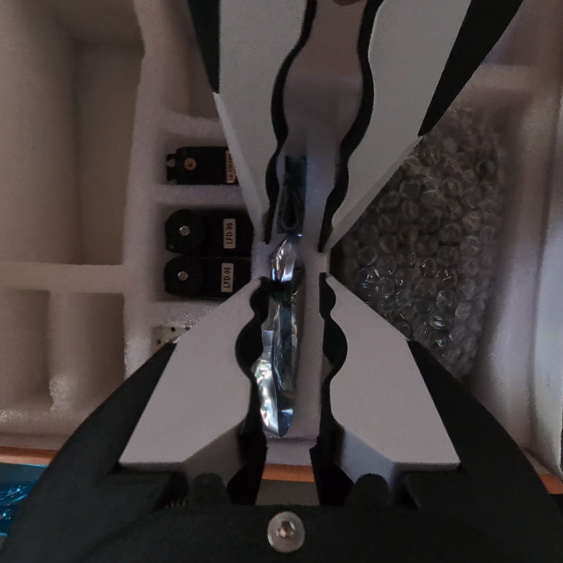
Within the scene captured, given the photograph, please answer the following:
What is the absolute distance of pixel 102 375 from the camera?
17.3 cm

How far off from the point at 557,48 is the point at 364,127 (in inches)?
4.35

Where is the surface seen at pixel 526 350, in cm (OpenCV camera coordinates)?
(11.7, 3.3, 14.5)

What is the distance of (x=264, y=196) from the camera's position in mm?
135

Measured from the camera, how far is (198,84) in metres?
0.216

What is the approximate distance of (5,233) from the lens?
171 millimetres

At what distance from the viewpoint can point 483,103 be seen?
0.152 meters

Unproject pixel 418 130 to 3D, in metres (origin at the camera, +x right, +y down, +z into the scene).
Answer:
(0.047, -0.051, 0.112)

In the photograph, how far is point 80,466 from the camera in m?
0.063

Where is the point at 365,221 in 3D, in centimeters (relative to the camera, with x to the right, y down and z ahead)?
(4.1, -2.8, 15.6)

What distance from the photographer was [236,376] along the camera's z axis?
8.2 centimetres

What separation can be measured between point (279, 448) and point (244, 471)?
0.020 m

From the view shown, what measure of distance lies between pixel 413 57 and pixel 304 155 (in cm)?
6.8

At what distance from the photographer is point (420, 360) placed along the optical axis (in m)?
0.085

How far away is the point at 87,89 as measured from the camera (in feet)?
0.736

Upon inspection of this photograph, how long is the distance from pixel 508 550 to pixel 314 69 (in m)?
0.182
